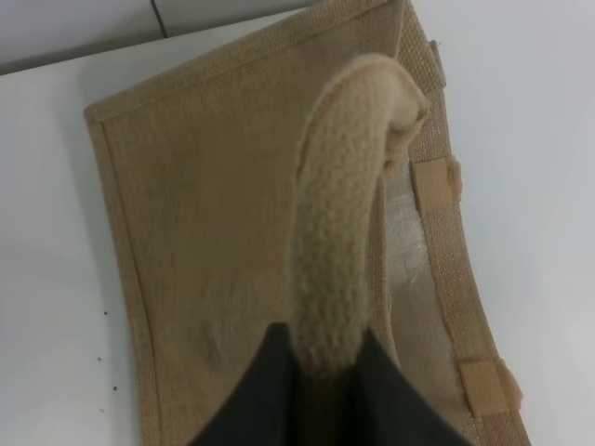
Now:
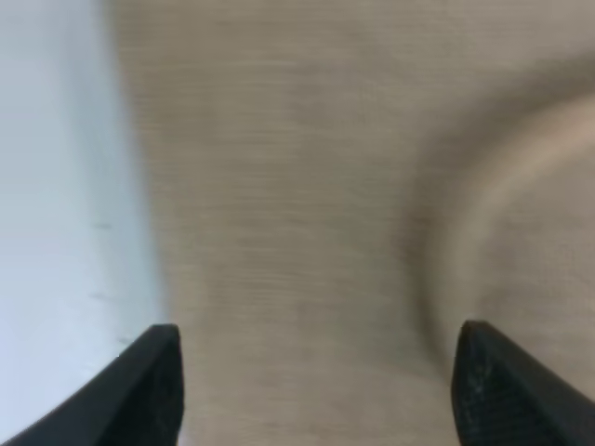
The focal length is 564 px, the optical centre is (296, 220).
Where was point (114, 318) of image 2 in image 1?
[126, 349]
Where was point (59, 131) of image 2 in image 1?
[100, 239]
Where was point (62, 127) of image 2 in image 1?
[103, 236]
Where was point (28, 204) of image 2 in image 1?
[79, 282]
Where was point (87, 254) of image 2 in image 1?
[111, 309]
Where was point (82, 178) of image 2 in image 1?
[111, 263]
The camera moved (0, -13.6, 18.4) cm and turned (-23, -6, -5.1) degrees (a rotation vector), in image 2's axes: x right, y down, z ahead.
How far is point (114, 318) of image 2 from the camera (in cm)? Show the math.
In image 1: (126, 349)
Lens distortion: small
Corrected for the turn = (126, 349) rotated by (23, 6, 5.1) degrees = (190, 106)
Disparity in y = 106 - 318 = -212 px
Pixels from centre = 106 - 220 = -114 px
Depth = (focal length * move down - pixels from centre * move ahead) / disparity = (564 * (-13.6) - (-114) * 18.4) / (-212) = (-7670.4 - (-2097.6)) / (-212) = -5572.8 / (-212) = 26.3 cm
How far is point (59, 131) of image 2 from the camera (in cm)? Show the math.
In image 1: (100, 239)
Lens distortion: small
Corrected for the turn = (100, 239) rotated by (23, 6, 5.1) degrees = (162, -10)
Disparity in y = -10 - 131 = -141 px
Pixels from centre = -10 - 220 = -230 px
Depth = (focal length * move down - pixels from centre * move ahead) / disparity = (564 * (-13.6) - (-230) * 18.4) / (-141) = (-7670.4 - (-4232)) / (-141) = -3438.4 / (-141) = 24.4 cm
